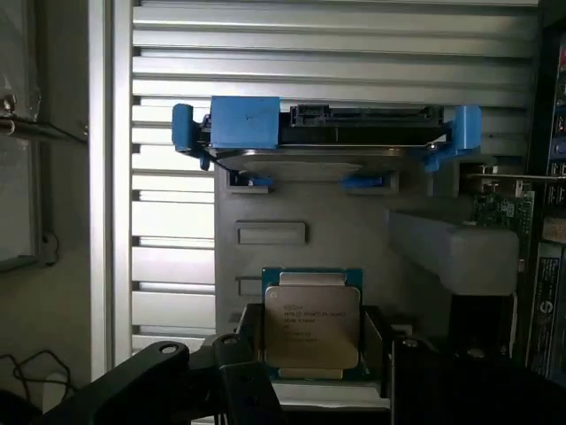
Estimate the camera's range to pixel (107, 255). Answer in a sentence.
From where the picture was taken, pixel (107, 255) is about 304 mm away.
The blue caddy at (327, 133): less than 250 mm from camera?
Yes
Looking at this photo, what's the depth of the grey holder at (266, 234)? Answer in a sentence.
The grey holder at (266, 234) sits 279 mm from the camera.
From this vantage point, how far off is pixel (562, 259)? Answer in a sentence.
Pixel (562, 259) has a depth from the camera of 272 mm.
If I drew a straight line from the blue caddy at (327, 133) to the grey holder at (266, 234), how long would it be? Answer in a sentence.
The segment joining the blue caddy at (327, 133) and the grey holder at (266, 234) has a length of 153 mm.
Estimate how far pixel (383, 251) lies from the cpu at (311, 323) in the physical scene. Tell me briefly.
Straight-line distance, the cpu at (311, 323) to pixel (383, 251): 165 mm.
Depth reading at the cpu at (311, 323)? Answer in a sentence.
From the viewpoint of this photo, the cpu at (311, 323) is 139 mm away.
